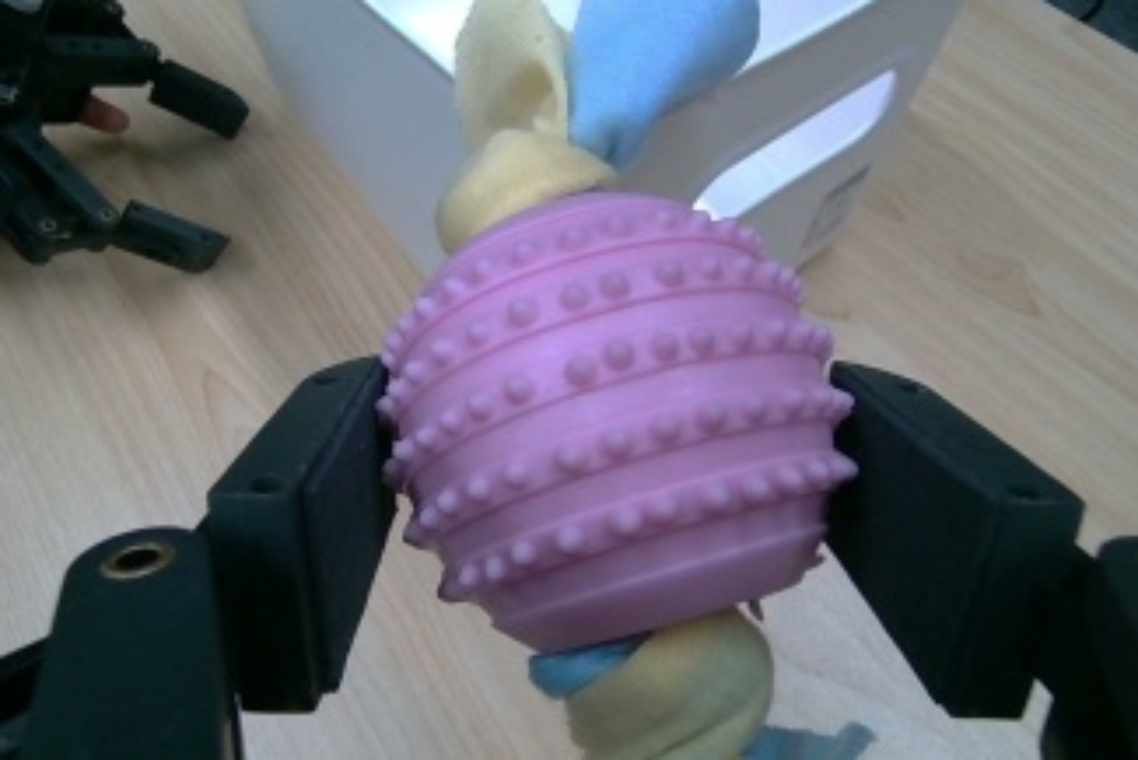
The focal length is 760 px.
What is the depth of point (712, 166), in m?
0.194
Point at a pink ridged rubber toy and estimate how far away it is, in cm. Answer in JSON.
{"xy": [611, 408], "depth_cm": 7.0}
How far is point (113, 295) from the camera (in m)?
0.328
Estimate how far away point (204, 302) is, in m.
0.326
